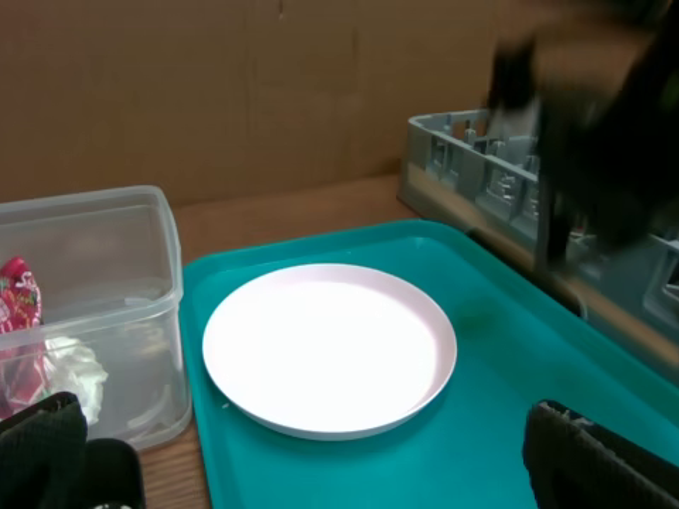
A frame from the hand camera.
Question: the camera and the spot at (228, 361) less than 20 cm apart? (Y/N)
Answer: N.

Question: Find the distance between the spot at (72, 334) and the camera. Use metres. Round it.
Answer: Depth: 0.22 m.

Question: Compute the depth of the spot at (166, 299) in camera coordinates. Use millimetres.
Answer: Depth: 235 mm.

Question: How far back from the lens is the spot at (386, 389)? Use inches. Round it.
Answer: The depth is 13 in.

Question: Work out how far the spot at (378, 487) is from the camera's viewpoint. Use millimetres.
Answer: It's 263 mm away.

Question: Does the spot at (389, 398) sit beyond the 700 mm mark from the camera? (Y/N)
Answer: N.

